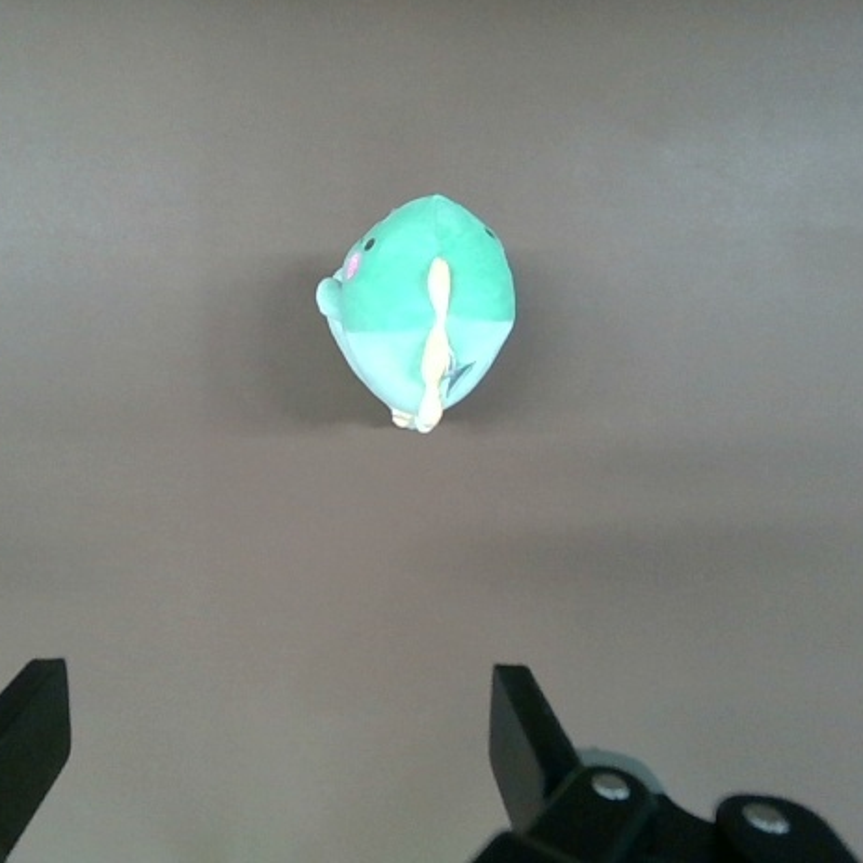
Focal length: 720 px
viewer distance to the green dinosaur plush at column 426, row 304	40 centimetres
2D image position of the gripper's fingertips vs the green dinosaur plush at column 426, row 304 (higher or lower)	Lower
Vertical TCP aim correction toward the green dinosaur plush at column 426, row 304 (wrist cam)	Up
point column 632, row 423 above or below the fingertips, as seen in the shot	Above
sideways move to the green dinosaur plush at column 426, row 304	Right by 6 centimetres
